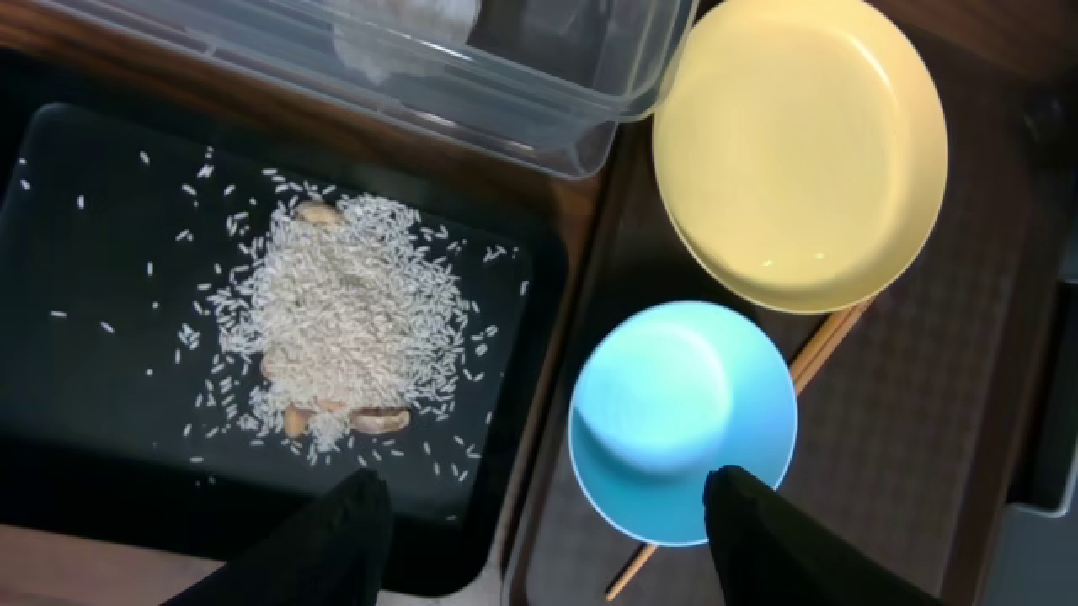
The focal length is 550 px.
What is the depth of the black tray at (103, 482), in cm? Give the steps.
Actual span ≈ 19.7 cm
Edge pixels: (172, 549), (290, 142)
Span in pixels = √((290 − 172)² + (549 − 142)²) = 424 px
Distance from the camera = focal length × actual span ÷ span in pixels = 550 × 19.7 ÷ 424 = 25.6 cm
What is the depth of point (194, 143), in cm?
26.6
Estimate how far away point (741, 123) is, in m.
0.316
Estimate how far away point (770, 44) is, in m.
0.319
